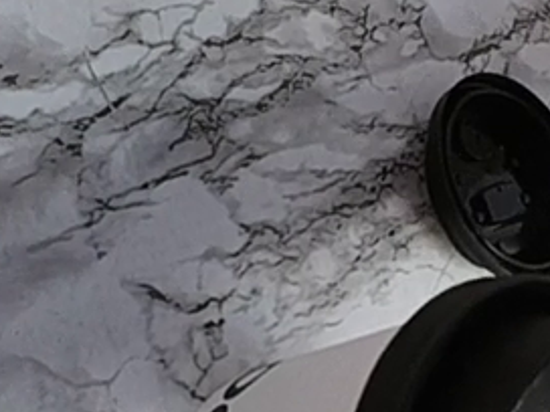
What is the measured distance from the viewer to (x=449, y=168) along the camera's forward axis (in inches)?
9.74

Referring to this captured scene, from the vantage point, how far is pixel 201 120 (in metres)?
0.223

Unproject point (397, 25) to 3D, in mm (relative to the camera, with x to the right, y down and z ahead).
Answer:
(51, -77, 281)

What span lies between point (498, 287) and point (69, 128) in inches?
5.46

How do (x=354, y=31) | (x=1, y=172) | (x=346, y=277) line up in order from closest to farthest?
(x=1, y=172) → (x=346, y=277) → (x=354, y=31)

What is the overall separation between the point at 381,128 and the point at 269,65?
0.166 feet

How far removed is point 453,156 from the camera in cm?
27.3

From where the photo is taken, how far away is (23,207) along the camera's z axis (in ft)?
0.613

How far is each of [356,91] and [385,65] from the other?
0.021 metres

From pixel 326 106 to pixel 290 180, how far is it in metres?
0.035

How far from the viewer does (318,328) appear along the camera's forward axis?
0.740 feet

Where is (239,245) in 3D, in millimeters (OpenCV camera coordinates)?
(-11, 13, 218)

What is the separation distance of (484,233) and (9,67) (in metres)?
0.189

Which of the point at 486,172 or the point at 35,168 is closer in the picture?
the point at 35,168

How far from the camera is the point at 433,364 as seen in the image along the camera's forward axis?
0.333 ft

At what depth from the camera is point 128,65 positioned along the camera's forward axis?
21.4cm

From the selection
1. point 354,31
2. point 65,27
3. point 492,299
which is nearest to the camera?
point 492,299

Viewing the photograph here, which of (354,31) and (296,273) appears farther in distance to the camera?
(354,31)

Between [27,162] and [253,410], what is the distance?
0.099 metres

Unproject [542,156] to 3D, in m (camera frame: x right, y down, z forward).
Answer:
(0.119, -0.024, 0.289)

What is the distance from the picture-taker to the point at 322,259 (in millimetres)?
233

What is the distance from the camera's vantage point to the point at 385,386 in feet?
0.335
